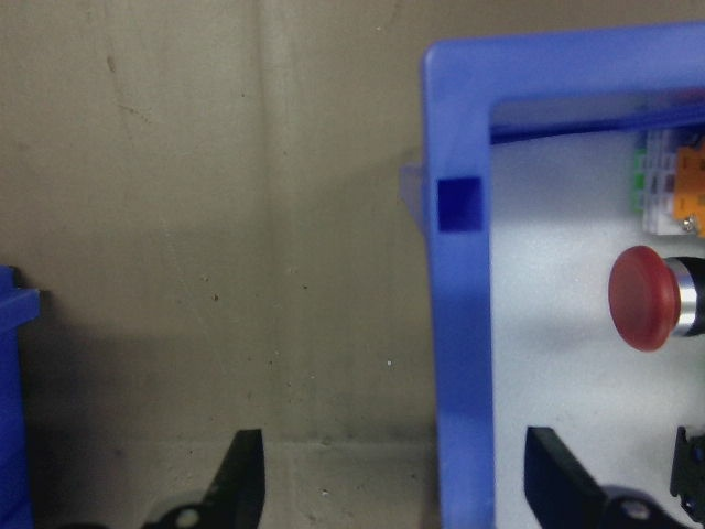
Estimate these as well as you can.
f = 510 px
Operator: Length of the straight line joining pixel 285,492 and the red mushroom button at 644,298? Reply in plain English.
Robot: The real-world distance between pixel 285,492 and the red mushroom button at 644,298 is approximately 190 mm.
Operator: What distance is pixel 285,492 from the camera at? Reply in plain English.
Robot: Pixel 285,492 appears at a camera distance of 259 mm.
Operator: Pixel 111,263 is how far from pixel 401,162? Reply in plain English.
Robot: The 3D distance between pixel 401,162 and pixel 111,263 comes to 143 mm.
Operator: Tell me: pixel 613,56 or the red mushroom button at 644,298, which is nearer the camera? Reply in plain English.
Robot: Checking pixel 613,56 against the red mushroom button at 644,298, the one with less depth is pixel 613,56.
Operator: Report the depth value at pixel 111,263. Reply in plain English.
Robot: Relative to the camera, pixel 111,263 sits at a depth of 240 mm.
